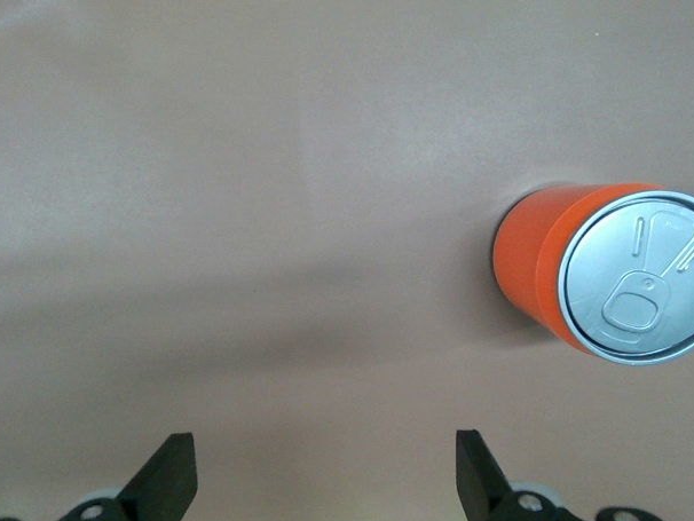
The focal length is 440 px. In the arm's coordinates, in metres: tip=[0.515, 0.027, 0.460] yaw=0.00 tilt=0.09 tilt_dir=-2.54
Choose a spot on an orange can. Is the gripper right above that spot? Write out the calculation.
Orange can: at (610, 263)
Where the gripper would land: (368, 264)
Gap right in the image ≈ 0.234 m
Gap up in the image ≈ 0.026 m
Image right, in the arm's axes = (cos(yaw), sin(yaw)) = (cos(0.00), sin(0.00)) = (1.000, 0.000)
Image up, in the arm's axes = (-sin(yaw), cos(yaw)) = (0.000, 1.000)
Move = gap right × image right + gap up × image up = 0.234 × (1.000, 0.000) + 0.026 × (0.000, 1.000) = (0.234, 0.026) m
Target = tip + move = (0.515, 0.027) + (0.234, 0.026) = (0.749, 0.053) m
Distance to move = √(0.234² + 0.026²) = 0.235 m
Lined up (within 0.02 m)? 0.235 ≥ 0.02, so no
